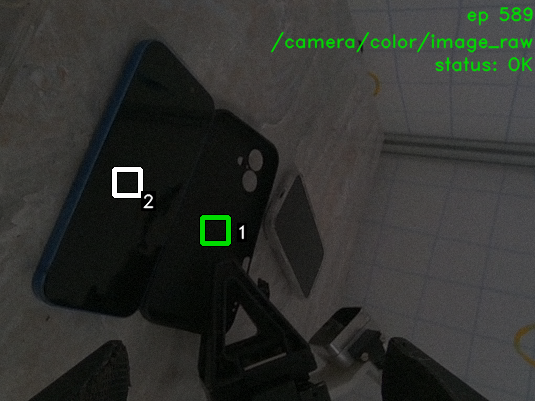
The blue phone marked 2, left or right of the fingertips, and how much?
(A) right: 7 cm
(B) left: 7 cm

B

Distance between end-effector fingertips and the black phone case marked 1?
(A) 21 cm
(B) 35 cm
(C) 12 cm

A

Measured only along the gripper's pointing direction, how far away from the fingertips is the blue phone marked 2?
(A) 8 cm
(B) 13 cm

B

